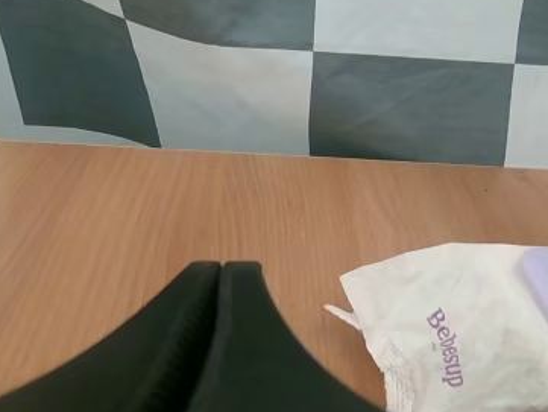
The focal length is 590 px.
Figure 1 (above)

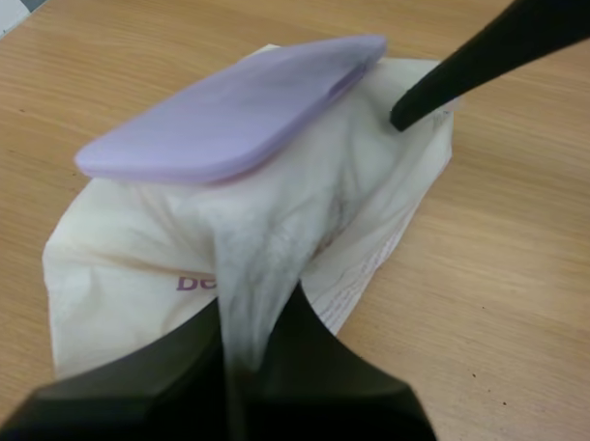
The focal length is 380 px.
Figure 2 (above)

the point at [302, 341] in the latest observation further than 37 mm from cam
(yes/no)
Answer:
yes
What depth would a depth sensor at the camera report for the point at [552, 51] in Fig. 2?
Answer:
The point at [552, 51] in Fig. 2 appears at a camera distance of 80 mm.
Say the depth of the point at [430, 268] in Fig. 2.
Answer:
Measured from the camera, the point at [430, 268] in Fig. 2 is 203 mm away.
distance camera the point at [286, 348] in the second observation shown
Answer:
The point at [286, 348] in the second observation shown sits 74 mm from the camera.
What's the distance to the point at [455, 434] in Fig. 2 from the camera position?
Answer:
The range from the camera to the point at [455, 434] in Fig. 2 is 163 mm.
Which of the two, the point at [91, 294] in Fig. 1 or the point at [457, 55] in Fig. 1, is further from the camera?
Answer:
Of the point at [91, 294] in Fig. 1 and the point at [457, 55] in Fig. 1, the one sitting further away is the point at [457, 55] in Fig. 1.
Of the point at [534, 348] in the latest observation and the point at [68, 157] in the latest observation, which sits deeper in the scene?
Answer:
In terms of distance to the camera, between the point at [534, 348] in the latest observation and the point at [68, 157] in the latest observation the larger belongs to the point at [68, 157] in the latest observation.
